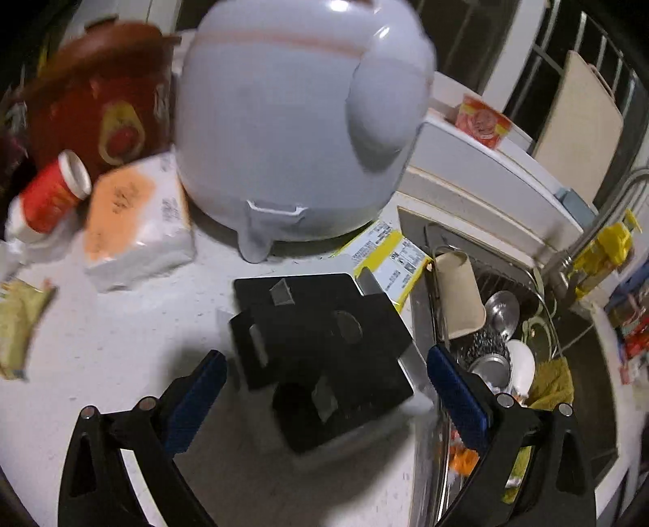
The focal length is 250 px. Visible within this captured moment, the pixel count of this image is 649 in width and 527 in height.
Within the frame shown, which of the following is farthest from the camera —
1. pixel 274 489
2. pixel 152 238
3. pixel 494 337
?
pixel 494 337

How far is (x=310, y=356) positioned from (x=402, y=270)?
13.5 centimetres

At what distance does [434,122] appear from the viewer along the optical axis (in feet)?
0.88

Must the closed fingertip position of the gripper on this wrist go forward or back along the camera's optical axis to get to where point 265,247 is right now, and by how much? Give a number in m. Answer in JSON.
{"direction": "forward", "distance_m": 0.050}

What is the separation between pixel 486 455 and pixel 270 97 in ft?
0.52

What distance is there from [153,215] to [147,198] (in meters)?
0.02

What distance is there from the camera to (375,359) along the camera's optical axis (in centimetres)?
12.3

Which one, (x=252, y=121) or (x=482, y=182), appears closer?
(x=252, y=121)

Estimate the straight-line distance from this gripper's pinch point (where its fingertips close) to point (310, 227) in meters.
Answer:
0.08

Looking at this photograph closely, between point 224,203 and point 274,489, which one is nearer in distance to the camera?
point 274,489

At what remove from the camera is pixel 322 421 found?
0.11 meters

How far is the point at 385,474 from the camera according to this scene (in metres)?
0.12

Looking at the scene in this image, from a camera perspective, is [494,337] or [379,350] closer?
[379,350]

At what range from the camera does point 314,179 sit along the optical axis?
0.434 ft

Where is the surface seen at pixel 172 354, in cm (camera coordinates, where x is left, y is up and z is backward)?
(9.8, -4.6, -13.1)

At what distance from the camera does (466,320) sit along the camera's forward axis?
25.3 cm

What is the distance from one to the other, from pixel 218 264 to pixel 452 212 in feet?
1.13

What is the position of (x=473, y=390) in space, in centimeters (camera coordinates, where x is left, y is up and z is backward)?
(-5.1, -3.8, -7.1)

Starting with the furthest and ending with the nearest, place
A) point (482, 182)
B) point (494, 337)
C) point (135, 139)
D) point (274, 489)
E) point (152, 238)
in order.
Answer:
point (482, 182) > point (494, 337) > point (135, 139) > point (152, 238) > point (274, 489)

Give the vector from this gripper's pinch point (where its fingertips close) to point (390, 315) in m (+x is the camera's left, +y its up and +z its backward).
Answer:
(-0.037, 0.016, -0.018)

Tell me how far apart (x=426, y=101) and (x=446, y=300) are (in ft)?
0.64

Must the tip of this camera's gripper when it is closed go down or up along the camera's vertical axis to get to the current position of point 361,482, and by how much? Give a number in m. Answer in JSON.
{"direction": "down", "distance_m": 0.083}

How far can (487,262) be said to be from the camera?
0.994 ft

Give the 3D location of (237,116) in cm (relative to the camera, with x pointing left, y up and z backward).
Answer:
(4.6, 8.5, -10.2)

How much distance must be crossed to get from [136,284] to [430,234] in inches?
12.71

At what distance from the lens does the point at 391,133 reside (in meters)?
0.12

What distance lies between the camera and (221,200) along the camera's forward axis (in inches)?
5.71
